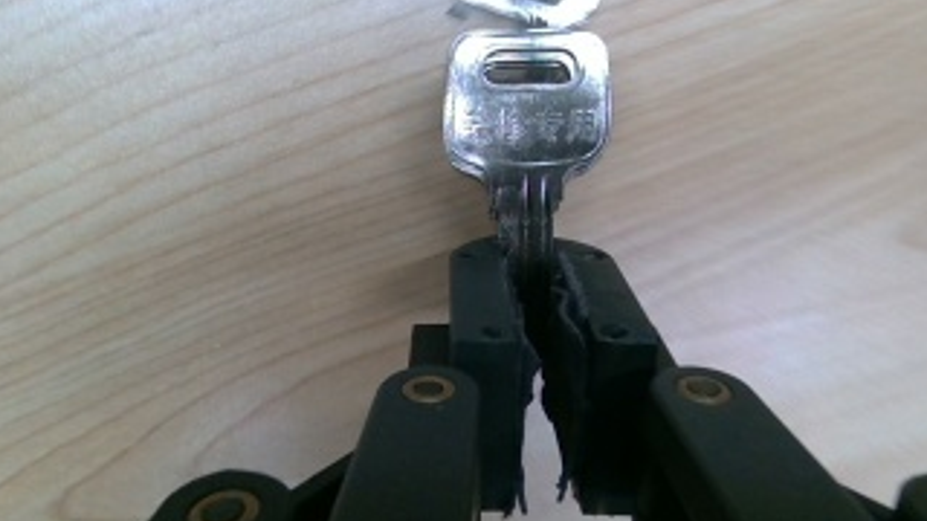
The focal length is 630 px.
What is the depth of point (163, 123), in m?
0.105
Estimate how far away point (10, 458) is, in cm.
12.0
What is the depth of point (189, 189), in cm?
10.8
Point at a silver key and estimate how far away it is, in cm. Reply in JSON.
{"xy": [525, 117], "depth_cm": 8.7}
